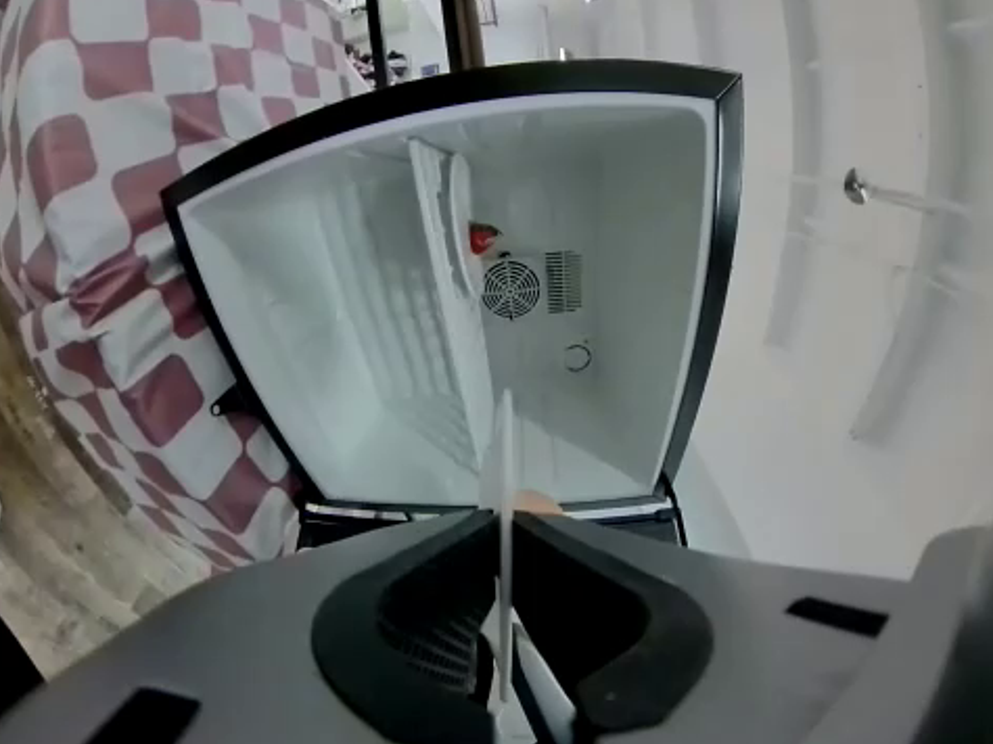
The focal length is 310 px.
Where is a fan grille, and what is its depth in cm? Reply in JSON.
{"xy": [511, 293], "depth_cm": 41.8}
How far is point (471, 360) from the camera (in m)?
0.342
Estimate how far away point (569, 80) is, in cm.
14.5
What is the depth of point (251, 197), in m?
0.212
